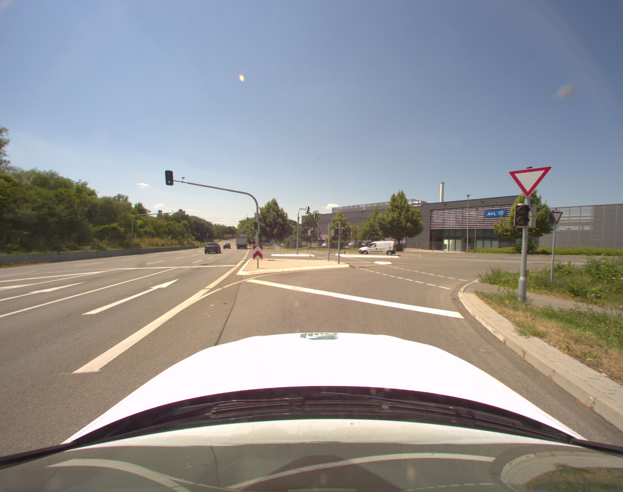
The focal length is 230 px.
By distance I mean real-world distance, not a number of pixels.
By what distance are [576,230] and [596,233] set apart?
2.31 m

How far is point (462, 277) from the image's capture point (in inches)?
508

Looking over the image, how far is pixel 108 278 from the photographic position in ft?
34.6

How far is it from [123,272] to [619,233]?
208ft

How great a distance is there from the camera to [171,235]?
58.8m

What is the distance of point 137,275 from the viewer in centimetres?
1131

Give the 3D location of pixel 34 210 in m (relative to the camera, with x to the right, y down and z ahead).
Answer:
(-26.72, -3.19, 22.16)

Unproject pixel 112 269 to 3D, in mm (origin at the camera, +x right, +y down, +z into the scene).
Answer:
(-12370, 1495, 14161)

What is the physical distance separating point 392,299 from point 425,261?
17.7m

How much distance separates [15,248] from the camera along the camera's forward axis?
736 inches

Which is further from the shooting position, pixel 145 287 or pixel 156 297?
pixel 145 287

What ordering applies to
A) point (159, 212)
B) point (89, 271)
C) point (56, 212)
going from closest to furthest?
point (89, 271) < point (56, 212) < point (159, 212)

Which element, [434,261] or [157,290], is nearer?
[157,290]

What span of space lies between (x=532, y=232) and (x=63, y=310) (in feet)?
139

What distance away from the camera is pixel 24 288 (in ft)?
26.9

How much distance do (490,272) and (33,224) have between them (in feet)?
117

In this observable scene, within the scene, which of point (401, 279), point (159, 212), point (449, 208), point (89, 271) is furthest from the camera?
point (449, 208)

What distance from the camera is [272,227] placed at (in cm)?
5064

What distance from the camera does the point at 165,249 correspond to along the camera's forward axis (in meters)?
46.3

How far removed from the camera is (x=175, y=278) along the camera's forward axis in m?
10.2

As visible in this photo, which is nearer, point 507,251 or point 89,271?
point 89,271

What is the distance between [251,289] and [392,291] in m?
4.72

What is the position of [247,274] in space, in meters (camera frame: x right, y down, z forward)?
(-3.28, 1.39, 11.15)
